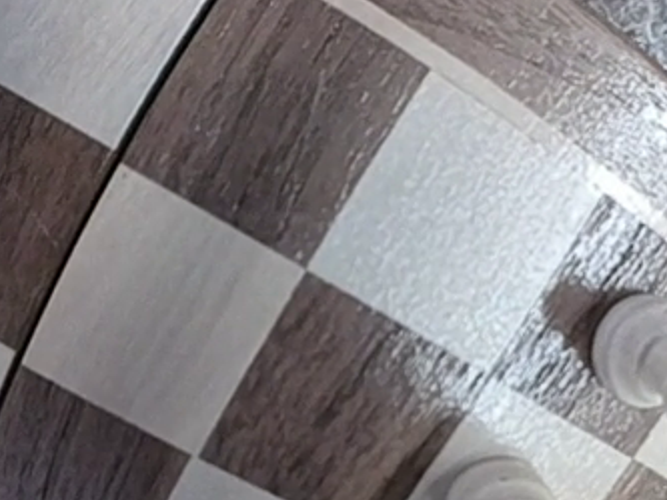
Less than 4 cm between the lens and the spot at pixel (375, 393)?

no

Which one is closer to the lens, the spot at pixel (289, 269) or the spot at pixel (643, 7), in this image?

the spot at pixel (289, 269)

Tell me how far into the scene the spot at pixel (149, 259) sits, measured from the camera. Roughly is fine.

9 cm

